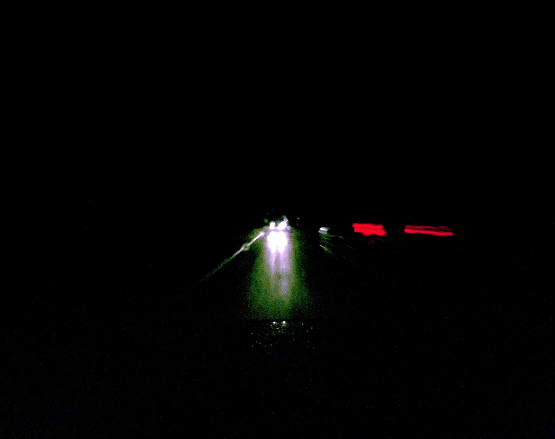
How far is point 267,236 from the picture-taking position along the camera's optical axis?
70.5 feet

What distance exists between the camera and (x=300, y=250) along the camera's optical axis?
1064 centimetres

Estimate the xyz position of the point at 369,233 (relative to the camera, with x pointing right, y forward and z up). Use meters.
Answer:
(2.45, 5.25, -0.31)

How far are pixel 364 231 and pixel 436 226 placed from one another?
171 cm

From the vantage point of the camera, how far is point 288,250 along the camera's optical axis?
1098 centimetres

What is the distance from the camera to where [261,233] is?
79.4ft

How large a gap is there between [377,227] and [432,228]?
1084 mm

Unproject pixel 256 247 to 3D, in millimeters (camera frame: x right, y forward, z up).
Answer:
(-1392, 12349, -1628)

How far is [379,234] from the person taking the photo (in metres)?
4.74

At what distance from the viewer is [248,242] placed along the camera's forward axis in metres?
13.6

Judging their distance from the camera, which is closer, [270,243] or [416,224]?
[416,224]

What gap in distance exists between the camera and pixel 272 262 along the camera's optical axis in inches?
311

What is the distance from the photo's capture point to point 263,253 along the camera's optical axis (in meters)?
10.0

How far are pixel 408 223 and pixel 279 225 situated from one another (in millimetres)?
27881

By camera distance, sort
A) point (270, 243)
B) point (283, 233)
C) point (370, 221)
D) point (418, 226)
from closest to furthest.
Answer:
point (418, 226), point (370, 221), point (270, 243), point (283, 233)

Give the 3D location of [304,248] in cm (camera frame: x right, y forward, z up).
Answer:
(145, 1105, -153)

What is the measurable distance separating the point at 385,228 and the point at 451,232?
1.25 m

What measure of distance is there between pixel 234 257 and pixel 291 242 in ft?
21.0

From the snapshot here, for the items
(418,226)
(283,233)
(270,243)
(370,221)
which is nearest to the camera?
(418,226)

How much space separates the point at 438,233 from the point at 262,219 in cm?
7329

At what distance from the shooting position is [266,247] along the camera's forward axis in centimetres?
1242

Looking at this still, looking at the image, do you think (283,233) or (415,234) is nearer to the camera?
(415,234)
